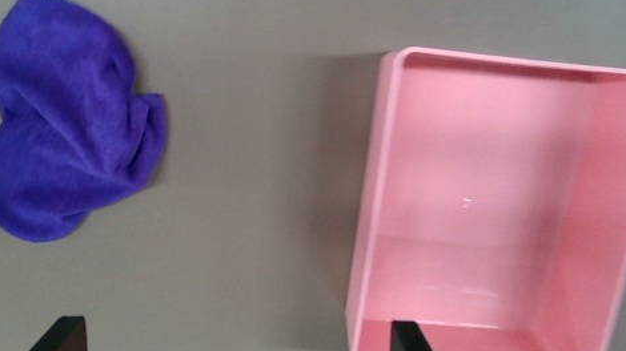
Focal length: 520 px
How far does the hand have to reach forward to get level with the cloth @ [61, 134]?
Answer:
0.347 m.
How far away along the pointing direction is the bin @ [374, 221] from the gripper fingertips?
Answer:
0.293 m.
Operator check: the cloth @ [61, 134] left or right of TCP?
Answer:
Left.
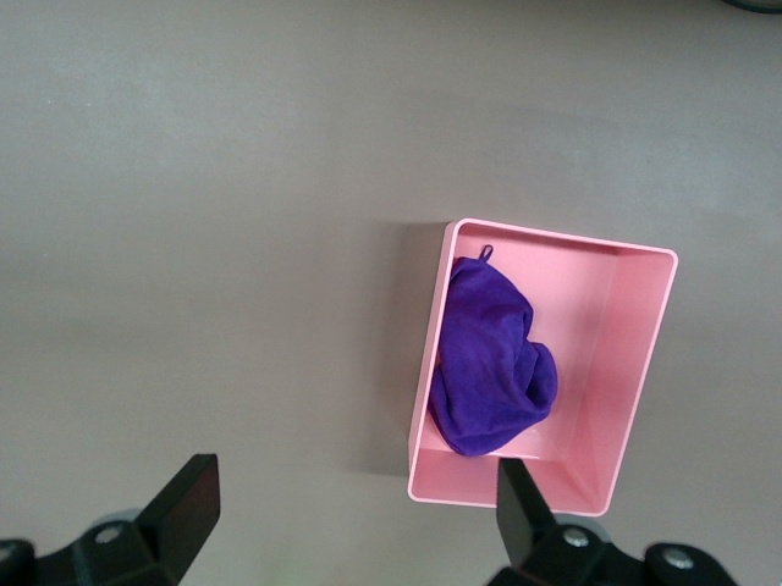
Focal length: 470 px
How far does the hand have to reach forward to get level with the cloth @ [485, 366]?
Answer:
0.402 m.
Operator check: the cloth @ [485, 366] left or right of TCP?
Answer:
Right.
